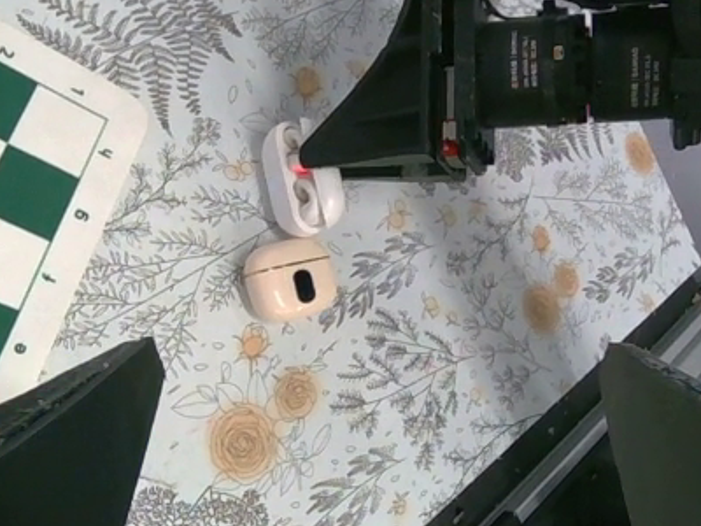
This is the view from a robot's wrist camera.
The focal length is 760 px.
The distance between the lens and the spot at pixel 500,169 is 0.572 m.
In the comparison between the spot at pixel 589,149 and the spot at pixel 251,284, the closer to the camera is the spot at pixel 251,284.
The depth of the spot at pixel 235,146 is 0.448 m.
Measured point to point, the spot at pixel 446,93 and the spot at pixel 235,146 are 0.132 m apart.
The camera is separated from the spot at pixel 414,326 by 0.494 m.
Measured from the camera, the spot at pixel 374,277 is 0.485 m away.
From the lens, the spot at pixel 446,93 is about 0.390 m away.
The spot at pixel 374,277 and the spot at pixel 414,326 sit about 0.043 m from each other.
